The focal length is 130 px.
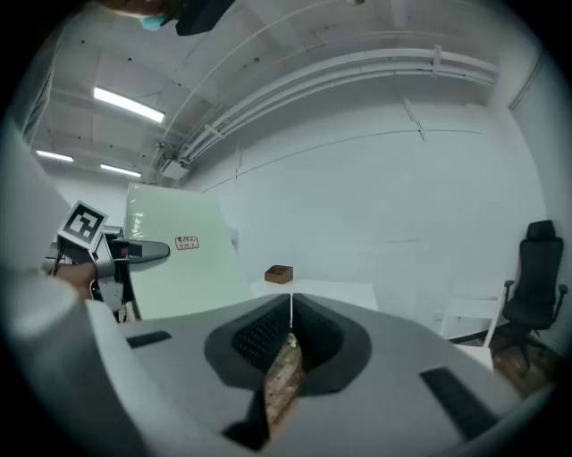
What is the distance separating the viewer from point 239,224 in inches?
74.99

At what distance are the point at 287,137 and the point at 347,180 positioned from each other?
42.28 inches

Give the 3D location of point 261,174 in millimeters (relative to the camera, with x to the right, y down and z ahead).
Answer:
(-389, -736, 1800)

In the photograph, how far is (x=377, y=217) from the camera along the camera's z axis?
1084 millimetres

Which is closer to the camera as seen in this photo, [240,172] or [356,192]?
[356,192]

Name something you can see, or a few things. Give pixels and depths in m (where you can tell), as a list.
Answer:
- white table (340, 291): 0.846 m
- black office chair (535, 277)
- small brown box (280, 273): 1.132 m
- board (180, 263): 0.225 m

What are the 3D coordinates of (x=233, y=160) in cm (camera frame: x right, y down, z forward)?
(-99.9, -120.4, 218.7)

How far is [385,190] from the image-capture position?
1063mm

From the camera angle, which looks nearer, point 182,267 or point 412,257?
point 182,267

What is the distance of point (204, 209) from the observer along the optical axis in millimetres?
336

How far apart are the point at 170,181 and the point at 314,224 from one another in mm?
5203

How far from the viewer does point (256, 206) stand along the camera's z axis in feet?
5.853

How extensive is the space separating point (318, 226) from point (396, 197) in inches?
30.98

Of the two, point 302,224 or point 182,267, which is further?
point 302,224

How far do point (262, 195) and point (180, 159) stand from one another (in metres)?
2.378

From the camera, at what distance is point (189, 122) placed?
6.951 ft

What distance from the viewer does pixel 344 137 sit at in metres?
1.280

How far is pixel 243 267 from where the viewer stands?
1800mm
